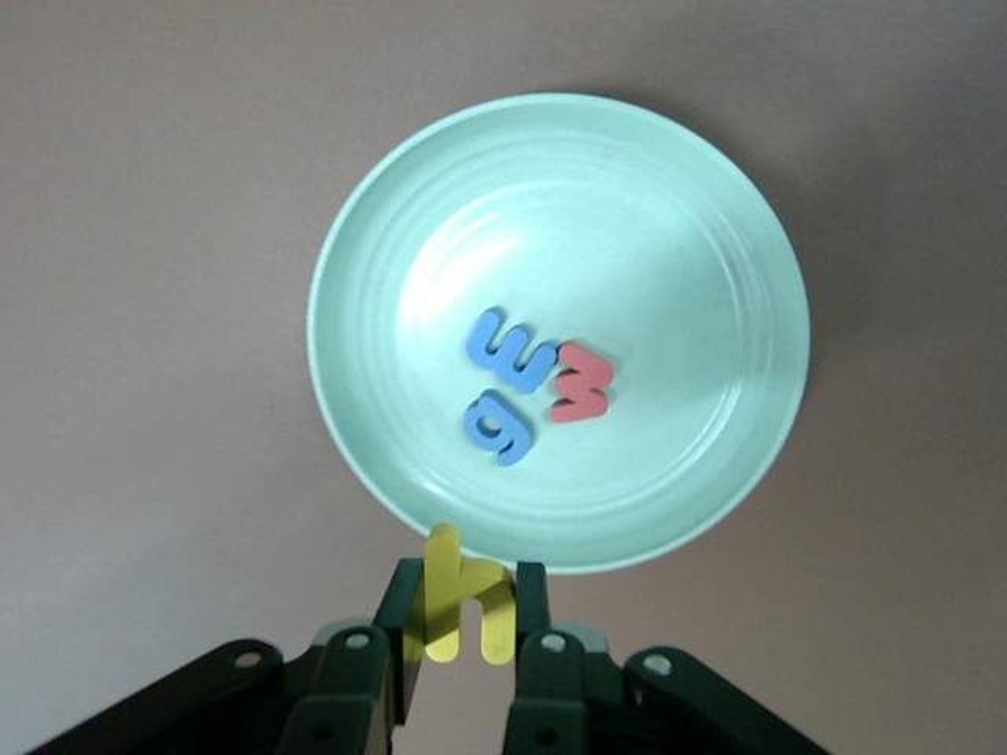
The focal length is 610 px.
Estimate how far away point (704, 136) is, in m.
0.232
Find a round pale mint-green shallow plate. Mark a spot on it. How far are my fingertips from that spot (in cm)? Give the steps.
Where the fingertips would meet: at (470, 614), depth ≈ 16.4 cm
Round pale mint-green shallow plate: at (575, 213), depth ≈ 24.1 cm
Forward = object depth − fingertip depth = 24.1 − 16.4 = 7.7 cm
Right of the fingertips ≈ 3.7 cm
Down from the fingertips ≈ -13.0 cm
Total distance = √(forward² + right² + down²) = √(7.7² + 3.7² + (-13.0)²) = 15.6 cm
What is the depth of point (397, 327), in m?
0.267
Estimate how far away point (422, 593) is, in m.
0.156
